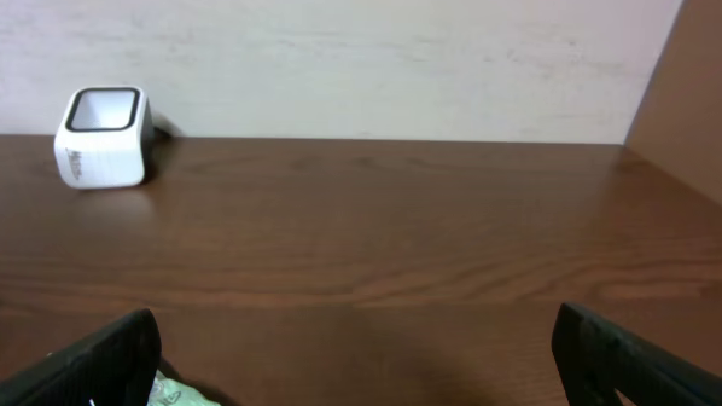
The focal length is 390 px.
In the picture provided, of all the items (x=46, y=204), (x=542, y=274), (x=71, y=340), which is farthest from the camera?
(x=46, y=204)

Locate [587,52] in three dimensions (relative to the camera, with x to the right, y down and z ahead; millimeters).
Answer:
(343, -228, 598)

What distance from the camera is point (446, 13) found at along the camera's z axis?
543 millimetres

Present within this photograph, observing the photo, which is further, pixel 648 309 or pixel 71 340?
pixel 648 309

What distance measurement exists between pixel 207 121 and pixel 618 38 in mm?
629

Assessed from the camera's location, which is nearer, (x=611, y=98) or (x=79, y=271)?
(x=79, y=271)

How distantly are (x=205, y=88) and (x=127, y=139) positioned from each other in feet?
0.547

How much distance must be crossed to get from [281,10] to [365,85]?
15.2cm

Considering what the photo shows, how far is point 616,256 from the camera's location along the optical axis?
1.370 ft

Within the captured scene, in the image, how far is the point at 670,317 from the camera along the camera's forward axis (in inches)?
13.67

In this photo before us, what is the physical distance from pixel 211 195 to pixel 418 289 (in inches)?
10.36

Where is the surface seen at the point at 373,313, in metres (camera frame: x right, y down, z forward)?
(0.010, 0.090, 0.322)

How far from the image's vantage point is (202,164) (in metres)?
0.514

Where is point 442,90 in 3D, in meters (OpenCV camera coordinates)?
(0.124, -0.172, 0.598)

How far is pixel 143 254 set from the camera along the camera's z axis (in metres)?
0.358

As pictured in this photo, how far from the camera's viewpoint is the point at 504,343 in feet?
1.008

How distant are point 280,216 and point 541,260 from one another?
0.275 m

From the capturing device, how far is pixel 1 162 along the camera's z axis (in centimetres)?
47.8

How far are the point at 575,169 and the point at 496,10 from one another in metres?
0.260

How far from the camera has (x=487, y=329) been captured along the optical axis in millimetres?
319

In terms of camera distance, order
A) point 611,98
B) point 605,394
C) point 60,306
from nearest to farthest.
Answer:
point 605,394 < point 60,306 < point 611,98

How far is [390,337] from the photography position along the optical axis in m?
0.304

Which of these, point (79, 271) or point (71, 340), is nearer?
point (71, 340)
